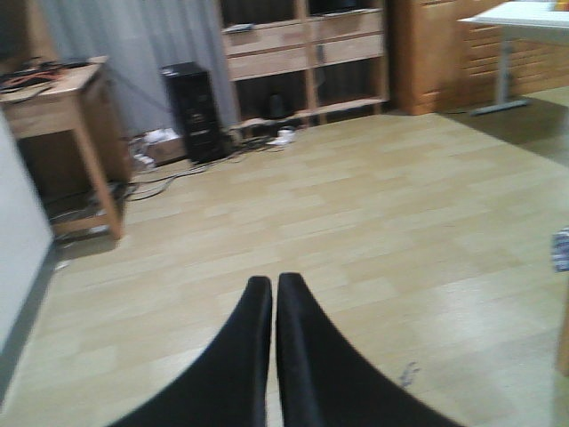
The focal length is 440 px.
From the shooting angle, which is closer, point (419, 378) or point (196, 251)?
point (419, 378)

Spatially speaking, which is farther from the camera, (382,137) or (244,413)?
(382,137)

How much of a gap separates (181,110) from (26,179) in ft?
3.786

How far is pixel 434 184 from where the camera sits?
2.260 m

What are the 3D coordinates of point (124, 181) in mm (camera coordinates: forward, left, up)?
(2834, 973, 97)

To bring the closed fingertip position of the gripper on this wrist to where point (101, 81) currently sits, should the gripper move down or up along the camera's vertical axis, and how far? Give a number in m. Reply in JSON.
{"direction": "up", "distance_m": 0.696}

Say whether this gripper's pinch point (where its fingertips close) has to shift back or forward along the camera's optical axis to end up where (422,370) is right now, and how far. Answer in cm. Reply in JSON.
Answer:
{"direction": "forward", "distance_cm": 109.5}

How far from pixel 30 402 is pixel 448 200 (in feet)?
5.974

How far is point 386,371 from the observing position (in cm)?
123.0

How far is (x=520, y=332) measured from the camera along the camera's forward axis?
1.298 m

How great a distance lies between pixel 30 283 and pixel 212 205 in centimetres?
96.1

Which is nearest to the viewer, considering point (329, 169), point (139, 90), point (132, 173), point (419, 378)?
point (419, 378)

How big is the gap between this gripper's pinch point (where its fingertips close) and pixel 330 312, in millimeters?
1417

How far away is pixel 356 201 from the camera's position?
86.62 inches

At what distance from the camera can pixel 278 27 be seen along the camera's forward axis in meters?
3.033

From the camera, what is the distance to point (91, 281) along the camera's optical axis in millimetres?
1832

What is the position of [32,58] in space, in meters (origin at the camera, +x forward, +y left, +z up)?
(2.720, 1.494, 0.849)

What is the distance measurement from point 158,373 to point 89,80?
57.56 inches

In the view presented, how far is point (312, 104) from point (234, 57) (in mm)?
699

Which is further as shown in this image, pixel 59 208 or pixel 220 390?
pixel 59 208

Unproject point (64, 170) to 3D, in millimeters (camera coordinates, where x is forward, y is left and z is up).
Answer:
(2727, 1301, 159)

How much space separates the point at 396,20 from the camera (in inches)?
127.92

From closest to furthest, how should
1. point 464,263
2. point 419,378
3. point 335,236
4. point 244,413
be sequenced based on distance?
point 244,413
point 419,378
point 464,263
point 335,236

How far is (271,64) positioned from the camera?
312.7 cm

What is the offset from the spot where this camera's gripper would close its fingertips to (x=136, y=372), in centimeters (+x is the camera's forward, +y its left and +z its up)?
(121.8, 42.0, -50.2)

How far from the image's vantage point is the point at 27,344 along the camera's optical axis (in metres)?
1.507

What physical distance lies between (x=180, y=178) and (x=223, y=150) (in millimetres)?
371
